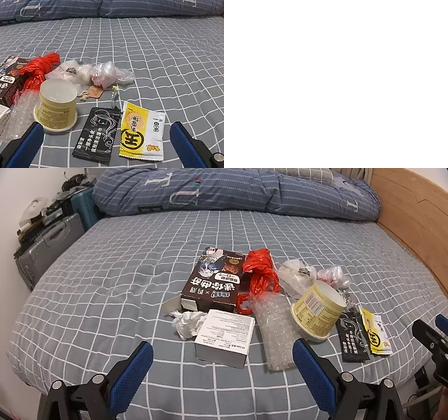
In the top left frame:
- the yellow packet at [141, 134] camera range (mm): 261
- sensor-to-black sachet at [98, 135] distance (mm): 261
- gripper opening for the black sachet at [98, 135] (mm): 60
